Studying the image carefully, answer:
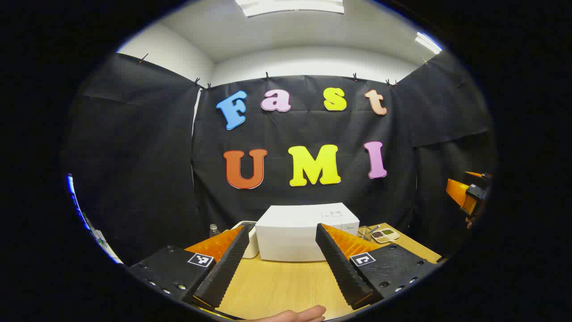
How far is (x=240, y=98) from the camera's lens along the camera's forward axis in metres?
0.954

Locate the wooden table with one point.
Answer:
[277,286]

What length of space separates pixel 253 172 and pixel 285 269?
0.662 m

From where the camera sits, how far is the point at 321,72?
0.982 meters

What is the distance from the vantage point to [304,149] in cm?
90.7

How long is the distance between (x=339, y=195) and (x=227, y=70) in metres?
1.752

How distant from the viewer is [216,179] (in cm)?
88.0

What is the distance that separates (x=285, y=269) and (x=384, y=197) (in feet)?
2.652

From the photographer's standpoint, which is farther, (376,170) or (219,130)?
(219,130)

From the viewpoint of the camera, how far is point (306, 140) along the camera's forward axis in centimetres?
91.9

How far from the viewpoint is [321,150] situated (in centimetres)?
89.7

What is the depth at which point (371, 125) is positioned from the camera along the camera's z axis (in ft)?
2.856

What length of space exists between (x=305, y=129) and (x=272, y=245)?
789mm

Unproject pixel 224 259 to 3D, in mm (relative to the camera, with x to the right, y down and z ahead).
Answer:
(-42, 76, 71)

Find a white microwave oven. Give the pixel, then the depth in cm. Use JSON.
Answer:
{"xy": [300, 230], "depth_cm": 44.9}

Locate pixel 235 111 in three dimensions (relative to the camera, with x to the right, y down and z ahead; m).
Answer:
(-0.361, -0.433, 0.946)

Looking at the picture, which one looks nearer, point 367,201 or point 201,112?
point 367,201

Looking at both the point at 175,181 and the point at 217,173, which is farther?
the point at 217,173

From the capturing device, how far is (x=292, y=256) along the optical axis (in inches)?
18.39
